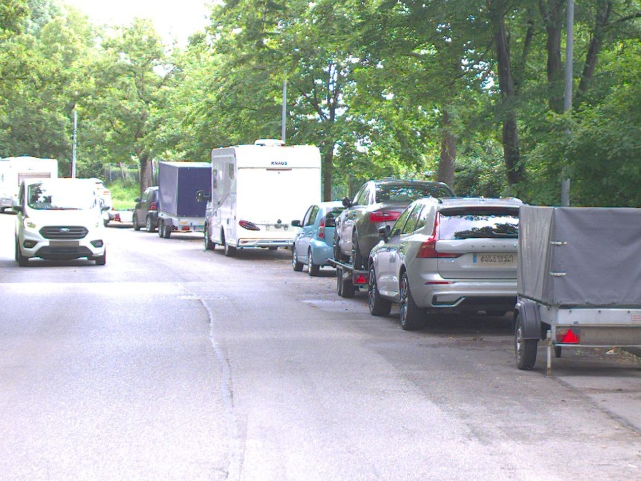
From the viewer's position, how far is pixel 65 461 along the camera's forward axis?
11.7 metres

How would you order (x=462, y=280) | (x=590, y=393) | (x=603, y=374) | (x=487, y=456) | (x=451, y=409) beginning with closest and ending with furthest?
(x=487, y=456), (x=451, y=409), (x=590, y=393), (x=603, y=374), (x=462, y=280)

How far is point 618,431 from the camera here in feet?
43.9

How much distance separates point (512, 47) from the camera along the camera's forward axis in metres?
34.9

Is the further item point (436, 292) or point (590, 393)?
point (436, 292)

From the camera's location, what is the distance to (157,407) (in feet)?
48.1

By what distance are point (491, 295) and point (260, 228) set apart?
81.7 feet

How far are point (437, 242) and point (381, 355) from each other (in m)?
3.43

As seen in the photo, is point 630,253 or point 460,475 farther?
point 630,253

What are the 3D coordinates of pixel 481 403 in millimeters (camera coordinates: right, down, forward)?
(1269, 1279, 14935)

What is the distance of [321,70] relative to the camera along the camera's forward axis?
58.7 metres

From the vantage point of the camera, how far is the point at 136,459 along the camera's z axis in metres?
11.9

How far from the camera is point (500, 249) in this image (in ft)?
73.9

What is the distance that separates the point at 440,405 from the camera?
1485 centimetres

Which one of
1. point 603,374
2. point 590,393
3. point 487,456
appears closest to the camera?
point 487,456

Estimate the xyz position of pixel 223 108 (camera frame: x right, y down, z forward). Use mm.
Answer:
(-3104, -4193, 61065)

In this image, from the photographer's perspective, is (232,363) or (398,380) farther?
(232,363)

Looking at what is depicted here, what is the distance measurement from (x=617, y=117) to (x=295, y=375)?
11844 millimetres

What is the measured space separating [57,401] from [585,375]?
5.21m

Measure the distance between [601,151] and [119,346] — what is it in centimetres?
686

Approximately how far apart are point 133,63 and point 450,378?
63255 mm

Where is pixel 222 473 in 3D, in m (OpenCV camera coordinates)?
(-0.57, 1.36, 11.17)

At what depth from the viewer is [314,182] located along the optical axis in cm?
4736
